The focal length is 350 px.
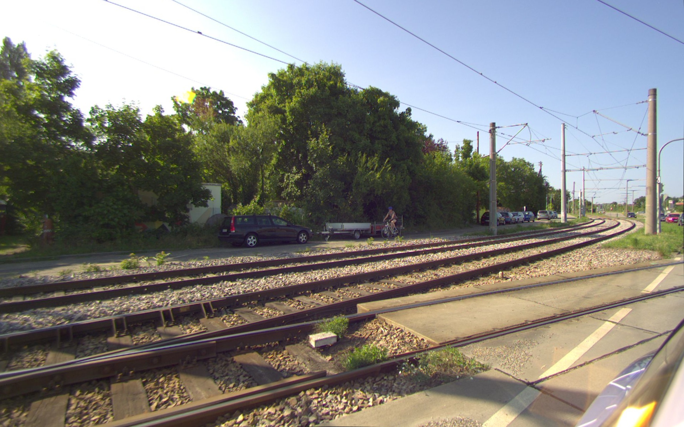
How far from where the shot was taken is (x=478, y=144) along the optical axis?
39.9 metres

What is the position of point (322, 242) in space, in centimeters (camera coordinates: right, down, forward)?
(-76, 169, 1850)

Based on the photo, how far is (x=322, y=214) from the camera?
22456mm

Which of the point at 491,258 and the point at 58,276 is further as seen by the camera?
the point at 491,258

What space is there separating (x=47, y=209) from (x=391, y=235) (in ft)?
54.9

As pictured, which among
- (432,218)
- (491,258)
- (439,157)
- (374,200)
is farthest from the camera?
(439,157)

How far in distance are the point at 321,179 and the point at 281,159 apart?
6941 mm

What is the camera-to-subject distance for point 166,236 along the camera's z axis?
18.8 meters

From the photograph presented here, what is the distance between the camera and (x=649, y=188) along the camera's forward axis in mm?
18173

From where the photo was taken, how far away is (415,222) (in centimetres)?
2879

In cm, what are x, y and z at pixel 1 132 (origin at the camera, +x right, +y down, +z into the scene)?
(-1409, -311, 1482)

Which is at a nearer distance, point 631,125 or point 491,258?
point 491,258

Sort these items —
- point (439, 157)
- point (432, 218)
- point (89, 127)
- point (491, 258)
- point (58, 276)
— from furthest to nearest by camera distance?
point (439, 157), point (432, 218), point (89, 127), point (491, 258), point (58, 276)

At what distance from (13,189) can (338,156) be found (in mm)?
16680

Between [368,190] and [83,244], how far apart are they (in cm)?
1547

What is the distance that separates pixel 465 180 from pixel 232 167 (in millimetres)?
19887

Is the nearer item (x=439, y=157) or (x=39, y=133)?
(x=39, y=133)

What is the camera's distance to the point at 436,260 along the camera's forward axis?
10.2m

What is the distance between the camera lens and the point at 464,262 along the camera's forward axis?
10983 millimetres

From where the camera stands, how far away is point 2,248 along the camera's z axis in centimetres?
2090

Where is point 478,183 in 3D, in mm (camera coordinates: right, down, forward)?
(14808, -2594, 37218)

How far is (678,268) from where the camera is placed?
28.3 ft

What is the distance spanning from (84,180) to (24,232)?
11.1ft
